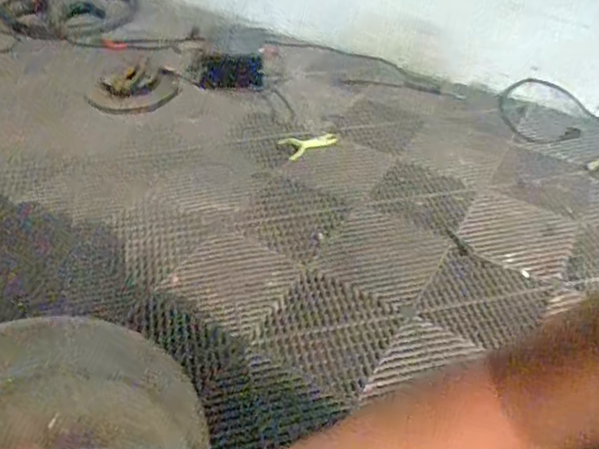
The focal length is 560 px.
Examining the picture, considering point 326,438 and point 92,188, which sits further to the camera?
point 92,188

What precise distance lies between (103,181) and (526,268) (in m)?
0.811

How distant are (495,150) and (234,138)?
1.793 feet

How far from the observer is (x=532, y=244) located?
39.79 inches

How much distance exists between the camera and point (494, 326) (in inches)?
35.20

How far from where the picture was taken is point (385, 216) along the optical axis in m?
1.074

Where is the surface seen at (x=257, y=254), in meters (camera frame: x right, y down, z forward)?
(-0.074, 0.054, 0.992)

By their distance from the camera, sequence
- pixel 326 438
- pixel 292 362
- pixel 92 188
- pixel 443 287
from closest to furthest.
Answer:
pixel 326 438 → pixel 292 362 → pixel 443 287 → pixel 92 188

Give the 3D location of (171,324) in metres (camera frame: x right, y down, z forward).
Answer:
(-0.204, 0.159, 0.888)

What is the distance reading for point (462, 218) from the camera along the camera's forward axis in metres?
1.069

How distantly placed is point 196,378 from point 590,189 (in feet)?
2.660

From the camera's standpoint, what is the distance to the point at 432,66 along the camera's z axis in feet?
4.528

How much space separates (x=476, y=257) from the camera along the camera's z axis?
99.6 centimetres

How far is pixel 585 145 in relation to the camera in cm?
115.1

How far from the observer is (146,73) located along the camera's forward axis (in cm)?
126.0

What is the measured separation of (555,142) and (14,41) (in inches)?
52.62

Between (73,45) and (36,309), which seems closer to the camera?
(36,309)

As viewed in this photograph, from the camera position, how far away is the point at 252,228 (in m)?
1.030

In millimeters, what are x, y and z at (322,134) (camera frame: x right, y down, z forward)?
(50, -196, 1216)

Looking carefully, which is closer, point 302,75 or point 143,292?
point 143,292

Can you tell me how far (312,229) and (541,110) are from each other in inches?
22.22

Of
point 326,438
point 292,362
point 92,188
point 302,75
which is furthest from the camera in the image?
point 302,75

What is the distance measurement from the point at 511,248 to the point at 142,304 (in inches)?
25.64
